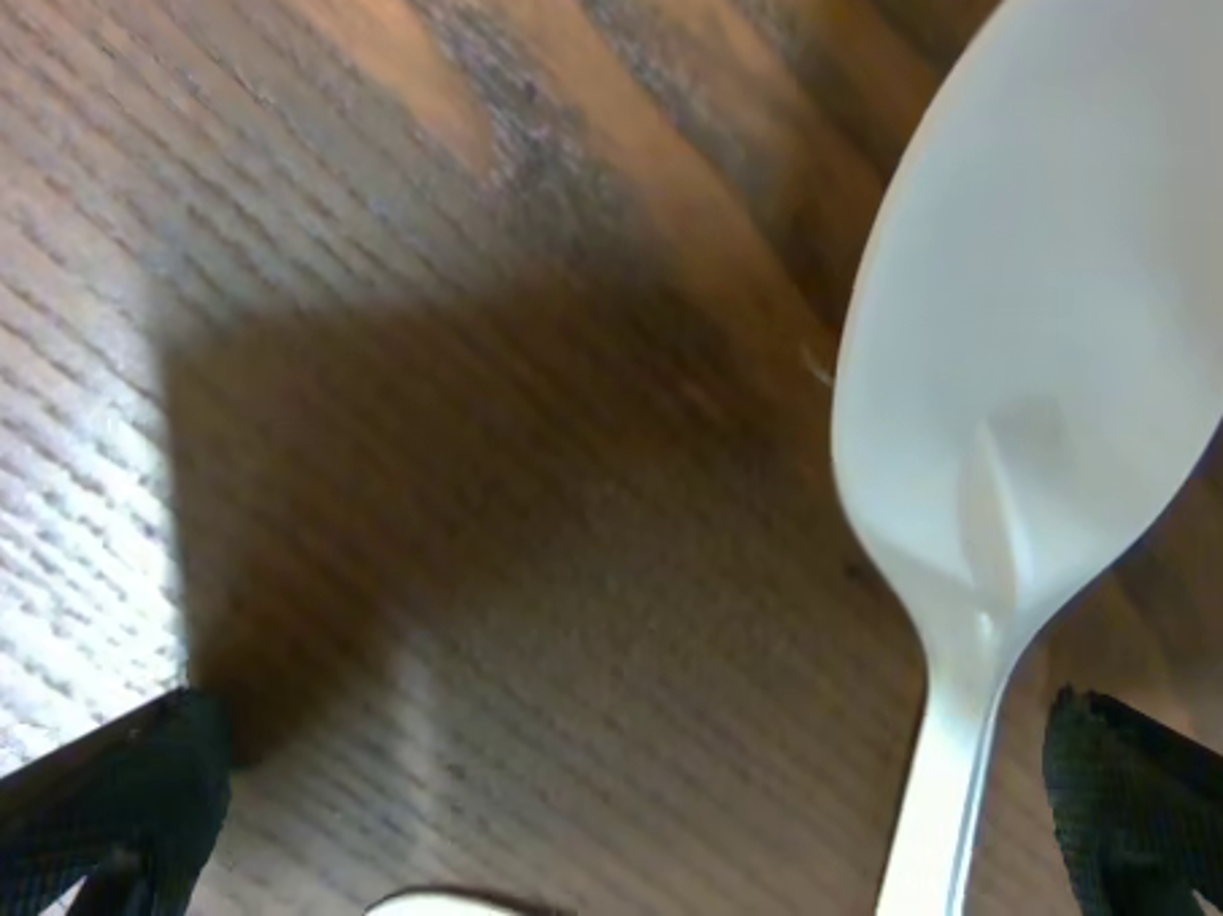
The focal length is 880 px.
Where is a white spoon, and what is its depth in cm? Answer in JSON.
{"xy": [1062, 285], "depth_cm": 7.9}
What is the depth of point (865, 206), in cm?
8.5
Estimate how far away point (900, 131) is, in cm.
8.3
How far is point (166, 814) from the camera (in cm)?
8.5
